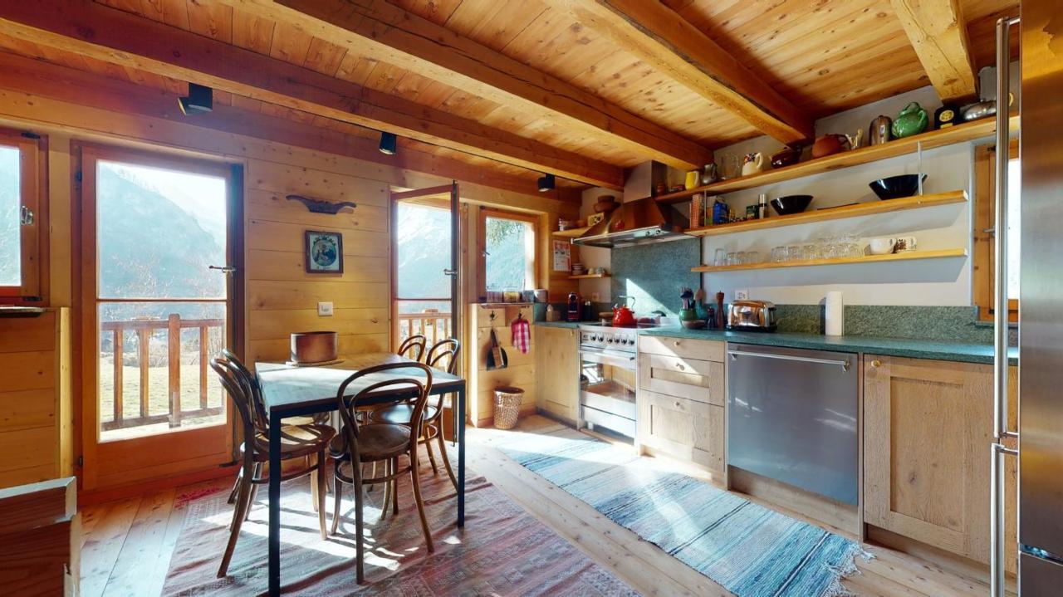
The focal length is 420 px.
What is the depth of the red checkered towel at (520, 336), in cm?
402.3
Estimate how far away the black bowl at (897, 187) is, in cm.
233.4
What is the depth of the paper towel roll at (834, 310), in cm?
260.7
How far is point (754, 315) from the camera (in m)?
2.814
